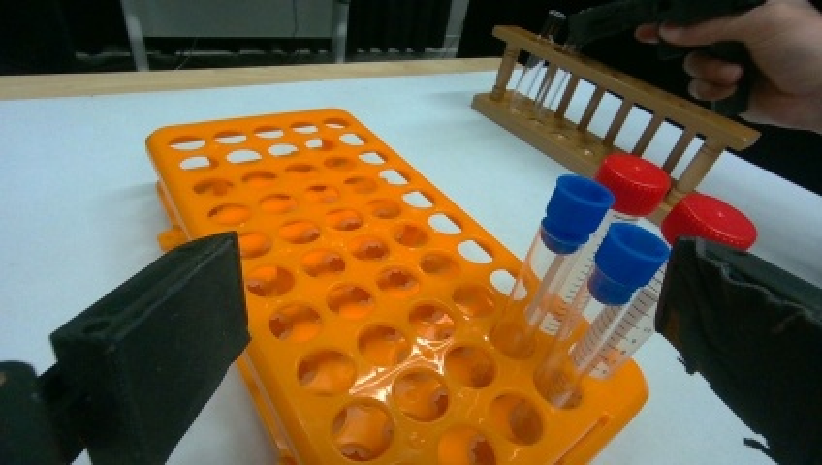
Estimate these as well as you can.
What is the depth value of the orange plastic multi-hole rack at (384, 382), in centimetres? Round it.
14 cm
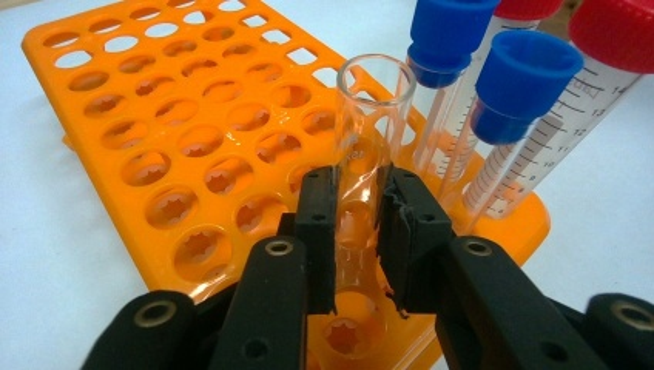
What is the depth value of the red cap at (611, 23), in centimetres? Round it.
6 cm
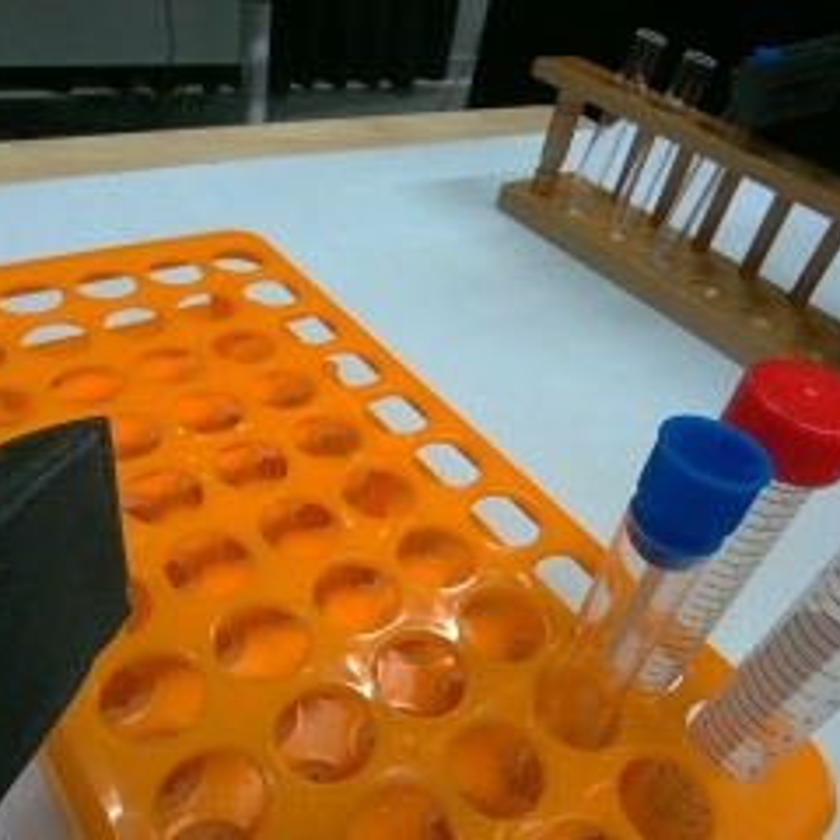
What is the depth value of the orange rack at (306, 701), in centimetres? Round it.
14 cm
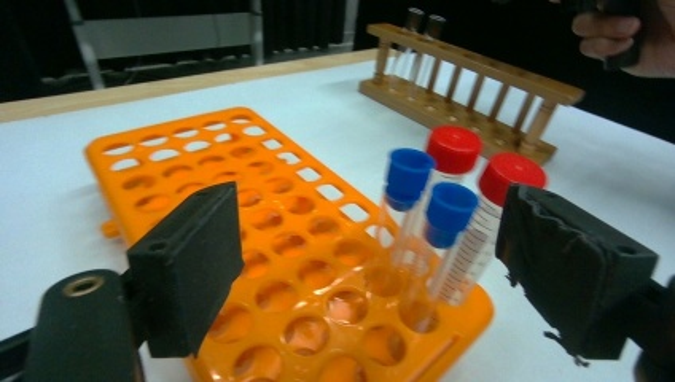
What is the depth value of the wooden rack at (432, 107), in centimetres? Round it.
42 cm
